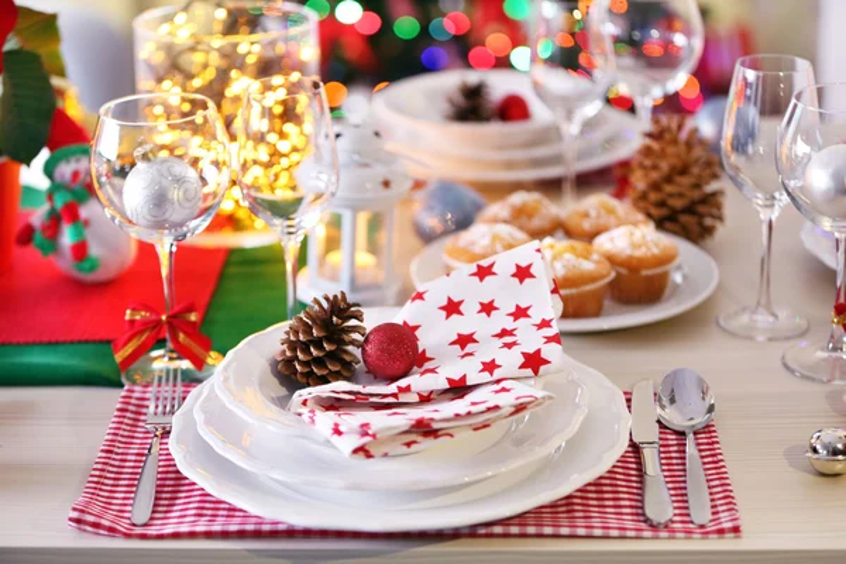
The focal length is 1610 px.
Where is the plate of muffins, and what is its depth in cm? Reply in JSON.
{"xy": [585, 258], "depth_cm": 130.2}
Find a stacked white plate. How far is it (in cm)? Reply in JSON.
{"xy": [394, 487], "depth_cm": 95.0}
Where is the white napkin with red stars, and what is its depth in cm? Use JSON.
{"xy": [451, 363], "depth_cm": 106.9}
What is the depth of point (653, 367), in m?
1.210
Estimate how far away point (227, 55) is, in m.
1.412
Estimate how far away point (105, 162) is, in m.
1.112
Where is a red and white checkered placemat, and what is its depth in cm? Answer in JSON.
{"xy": [559, 516], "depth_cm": 99.1}
